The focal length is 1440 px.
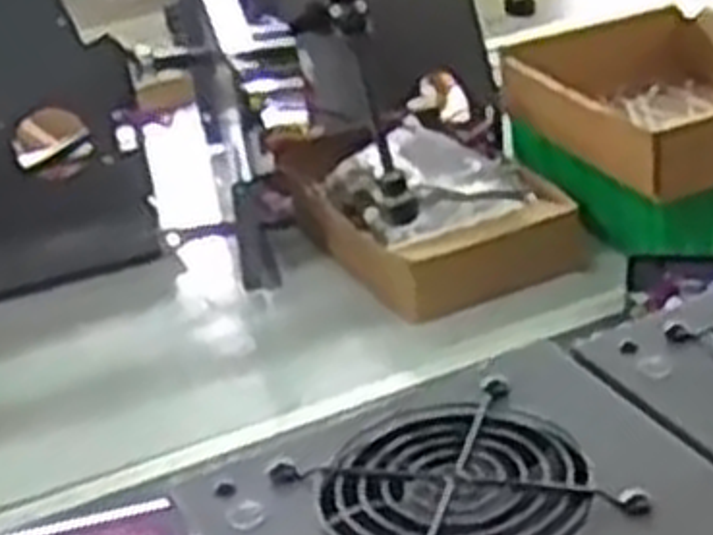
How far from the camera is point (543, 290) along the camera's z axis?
1.010 m

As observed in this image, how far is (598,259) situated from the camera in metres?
1.026

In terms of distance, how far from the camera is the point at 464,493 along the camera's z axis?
1.462 feet

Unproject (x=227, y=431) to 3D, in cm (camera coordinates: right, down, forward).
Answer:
(-7.9, 10.3, 91.0)

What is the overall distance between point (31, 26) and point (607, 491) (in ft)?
2.495

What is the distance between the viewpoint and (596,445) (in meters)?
0.463

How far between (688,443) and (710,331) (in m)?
0.068

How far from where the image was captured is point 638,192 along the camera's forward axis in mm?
957

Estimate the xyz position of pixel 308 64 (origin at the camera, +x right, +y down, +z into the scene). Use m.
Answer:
(-0.035, -0.158, 1.171)

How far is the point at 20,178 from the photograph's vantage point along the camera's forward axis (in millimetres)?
1125

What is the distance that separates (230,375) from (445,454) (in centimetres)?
49.1

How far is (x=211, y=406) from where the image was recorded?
91.7 centimetres

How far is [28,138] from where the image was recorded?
44.35 inches

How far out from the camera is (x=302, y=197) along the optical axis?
112.1cm

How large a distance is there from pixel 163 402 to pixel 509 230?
263 millimetres

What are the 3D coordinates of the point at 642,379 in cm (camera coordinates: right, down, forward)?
(10.0, 3.9, 49.6)
